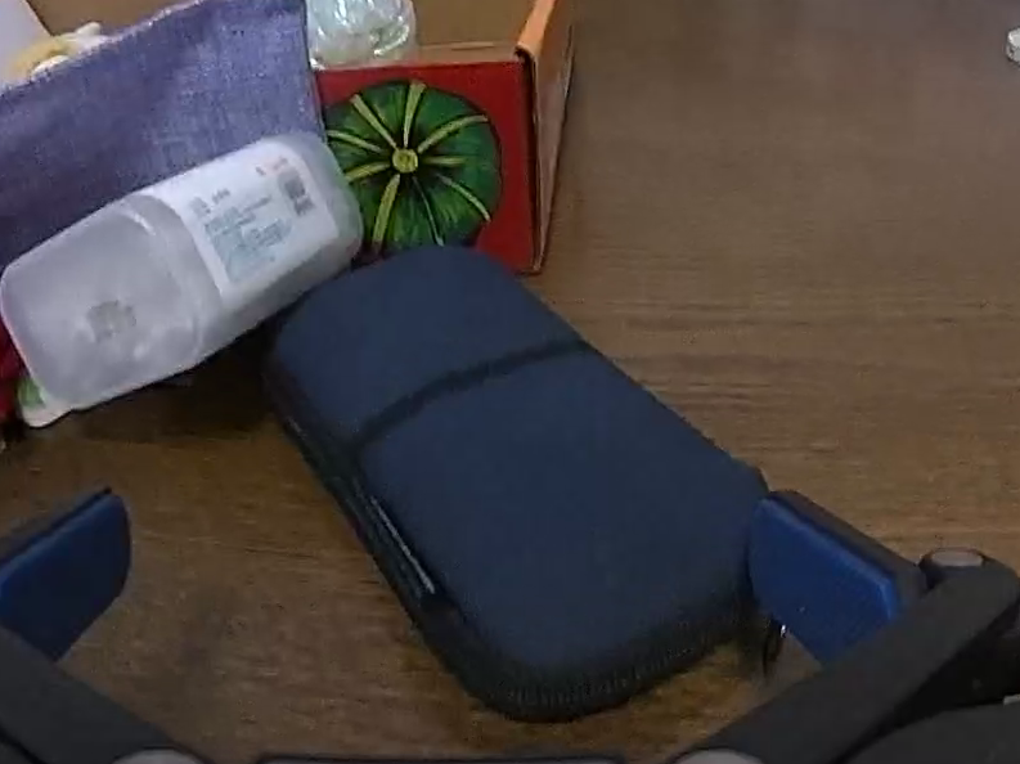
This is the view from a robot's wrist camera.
Would the dark blue padded case at (552, 522) make it through a 100 mm-wide passage? Answer yes or no.
Answer:
yes
What is the depth value of the dark blue padded case at (552, 522)? (Unit: millimetres) A rough figure will do. Leave out the unit.
Answer:
176
